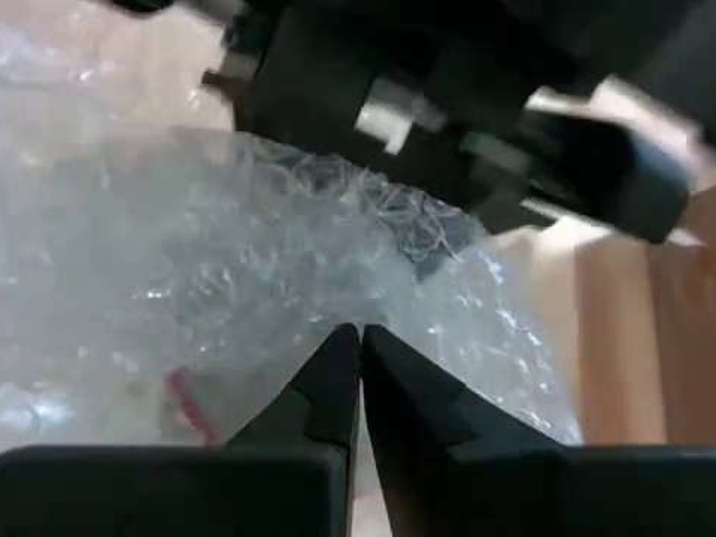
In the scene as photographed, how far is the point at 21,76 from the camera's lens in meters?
0.18

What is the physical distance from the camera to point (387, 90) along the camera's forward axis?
0.325ft

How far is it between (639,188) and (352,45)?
8.2 centimetres

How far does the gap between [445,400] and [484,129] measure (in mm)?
61

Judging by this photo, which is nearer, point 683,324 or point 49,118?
point 49,118

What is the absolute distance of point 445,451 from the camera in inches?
2.31

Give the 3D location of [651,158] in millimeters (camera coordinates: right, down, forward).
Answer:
(72, -27, 124)

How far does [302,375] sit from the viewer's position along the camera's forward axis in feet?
0.26

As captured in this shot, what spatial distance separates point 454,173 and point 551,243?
0.19m

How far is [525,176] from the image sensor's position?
11.8 centimetres

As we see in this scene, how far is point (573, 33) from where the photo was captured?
3.43 inches

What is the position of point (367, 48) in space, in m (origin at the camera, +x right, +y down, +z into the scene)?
(0.002, -0.042, 0.092)

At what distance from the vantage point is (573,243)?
0.971 ft

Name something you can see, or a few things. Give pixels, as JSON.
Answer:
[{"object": "bubble wrap", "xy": [134, 269]}]

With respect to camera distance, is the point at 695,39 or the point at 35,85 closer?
the point at 695,39

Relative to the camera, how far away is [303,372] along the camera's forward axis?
7.9 cm

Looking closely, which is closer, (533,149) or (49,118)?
(533,149)

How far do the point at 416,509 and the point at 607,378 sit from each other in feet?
0.82
